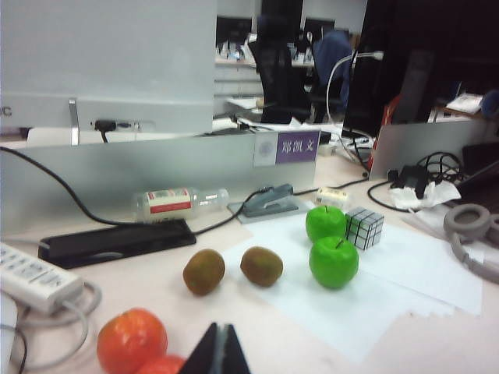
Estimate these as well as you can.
If this photo were mirrored left to right, would the plastic bottle at pixel (174, 202) end up on the left half?
No

Suppose a caption reads 'the stapler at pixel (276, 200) appears on the right side of the white power strip'. Is the caption in error?
No

Would shifting the white power strip a little to the left in the picture bring it closer to the stapler there?
No

Turn the photo upside down with a half-turn. Is the green apple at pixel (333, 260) then to the right or left of the plastic bottle at pixel (174, 202)?
Left

Taking image rows numbered from the top, is the row of the white power strip minus the row of the plastic bottle at pixel (174, 202) negative or positive?
Positive

To reach the green apple from the image centre, should the gripper move towards or away from the image's right edge?
Towards

